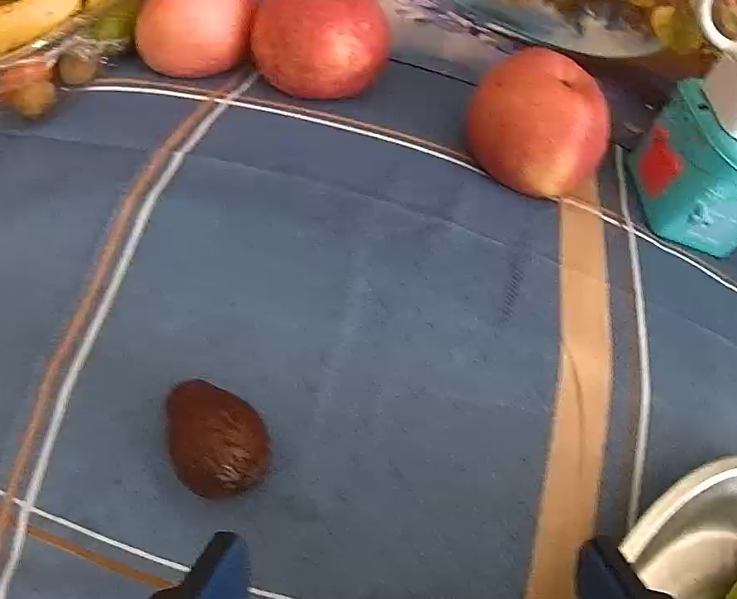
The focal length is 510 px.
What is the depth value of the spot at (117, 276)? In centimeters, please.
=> The depth of the spot at (117, 276) is 20 cm.
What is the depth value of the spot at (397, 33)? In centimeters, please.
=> The depth of the spot at (397, 33) is 29 cm.
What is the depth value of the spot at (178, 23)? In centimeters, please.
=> The depth of the spot at (178, 23) is 24 cm.
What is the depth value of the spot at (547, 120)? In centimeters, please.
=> The depth of the spot at (547, 120) is 22 cm.
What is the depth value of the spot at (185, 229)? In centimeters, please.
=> The depth of the spot at (185, 229) is 21 cm.
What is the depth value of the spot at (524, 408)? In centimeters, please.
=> The depth of the spot at (524, 408) is 19 cm.
